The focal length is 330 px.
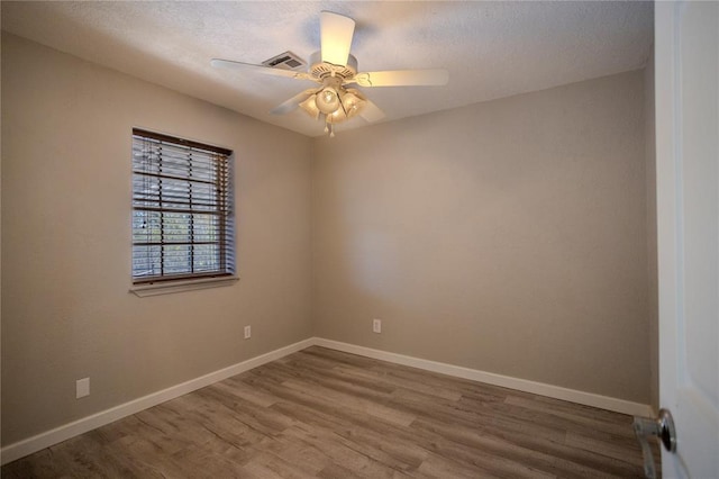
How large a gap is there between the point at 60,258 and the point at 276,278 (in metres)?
1.82

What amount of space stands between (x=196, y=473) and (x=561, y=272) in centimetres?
282

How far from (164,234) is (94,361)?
100 centimetres

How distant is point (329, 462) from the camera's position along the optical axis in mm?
1912

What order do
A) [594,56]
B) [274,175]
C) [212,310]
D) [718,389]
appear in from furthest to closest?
1. [274,175]
2. [212,310]
3. [594,56]
4. [718,389]

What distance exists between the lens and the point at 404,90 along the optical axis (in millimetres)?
2730

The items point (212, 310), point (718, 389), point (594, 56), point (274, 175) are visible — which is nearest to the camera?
point (718, 389)

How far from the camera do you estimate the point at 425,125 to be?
3.27 metres

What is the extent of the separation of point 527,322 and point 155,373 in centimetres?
301

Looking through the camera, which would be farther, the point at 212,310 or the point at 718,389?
the point at 212,310

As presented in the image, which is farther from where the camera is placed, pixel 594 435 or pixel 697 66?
pixel 594 435

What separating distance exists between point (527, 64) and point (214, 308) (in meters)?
3.17

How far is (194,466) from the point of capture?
74.1 inches

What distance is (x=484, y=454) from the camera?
197 cm

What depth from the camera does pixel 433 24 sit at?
189cm

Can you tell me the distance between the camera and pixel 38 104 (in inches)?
80.9

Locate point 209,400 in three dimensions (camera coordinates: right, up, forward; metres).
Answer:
(-1.19, -1.28, 2.65)

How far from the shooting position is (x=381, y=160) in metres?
3.55

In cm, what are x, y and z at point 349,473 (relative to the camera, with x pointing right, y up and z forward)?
(-5, -128, 182)

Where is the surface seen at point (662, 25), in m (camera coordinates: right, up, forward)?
(0.61, 0.43, 0.67)

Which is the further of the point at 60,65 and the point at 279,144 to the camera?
the point at 279,144

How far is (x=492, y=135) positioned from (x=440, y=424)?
2.35 meters

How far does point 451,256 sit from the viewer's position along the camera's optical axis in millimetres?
3133
